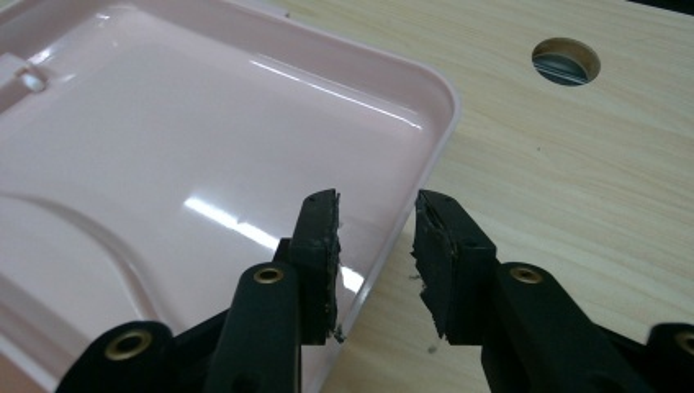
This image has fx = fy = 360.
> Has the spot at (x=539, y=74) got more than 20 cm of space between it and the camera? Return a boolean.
true
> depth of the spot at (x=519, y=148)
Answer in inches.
9.7 in
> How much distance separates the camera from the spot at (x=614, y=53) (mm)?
274 mm
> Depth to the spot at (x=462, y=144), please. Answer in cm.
24.9 cm
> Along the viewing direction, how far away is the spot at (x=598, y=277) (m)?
0.206 m
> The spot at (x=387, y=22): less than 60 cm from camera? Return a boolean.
true
